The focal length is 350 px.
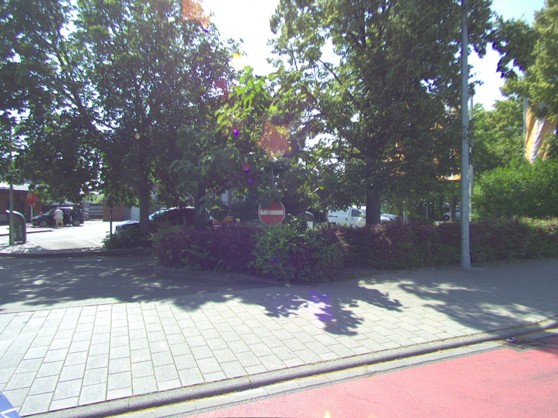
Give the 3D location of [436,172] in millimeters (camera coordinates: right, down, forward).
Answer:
(3872, -876, 8878)

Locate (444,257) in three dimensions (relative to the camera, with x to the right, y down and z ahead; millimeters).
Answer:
(3673, 1066, 8041)

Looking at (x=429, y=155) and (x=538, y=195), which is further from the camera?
(x=538, y=195)

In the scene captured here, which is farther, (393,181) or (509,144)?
(509,144)

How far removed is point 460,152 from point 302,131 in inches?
155

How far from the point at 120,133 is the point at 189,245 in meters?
6.67

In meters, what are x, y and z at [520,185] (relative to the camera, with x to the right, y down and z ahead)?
(8.39, -0.81, 12.74)

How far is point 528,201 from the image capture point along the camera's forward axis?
12.8 meters

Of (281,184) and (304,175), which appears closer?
(304,175)

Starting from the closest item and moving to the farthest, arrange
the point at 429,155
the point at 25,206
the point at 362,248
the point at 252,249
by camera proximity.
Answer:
the point at 252,249, the point at 362,248, the point at 429,155, the point at 25,206

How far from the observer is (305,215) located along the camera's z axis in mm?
7738

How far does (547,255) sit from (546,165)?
16.4ft

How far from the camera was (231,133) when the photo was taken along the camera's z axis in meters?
7.74

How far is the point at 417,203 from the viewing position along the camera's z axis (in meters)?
10.4

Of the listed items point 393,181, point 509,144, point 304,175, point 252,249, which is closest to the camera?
point 252,249

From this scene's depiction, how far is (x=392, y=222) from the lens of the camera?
7.59 meters

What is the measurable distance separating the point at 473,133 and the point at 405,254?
3051 millimetres

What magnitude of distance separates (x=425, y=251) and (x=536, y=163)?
35.4 ft

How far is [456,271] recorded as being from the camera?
767cm

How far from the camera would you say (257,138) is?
915cm

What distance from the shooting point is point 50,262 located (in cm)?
1024

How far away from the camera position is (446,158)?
31.9 ft

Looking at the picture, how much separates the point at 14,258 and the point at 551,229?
1646 cm
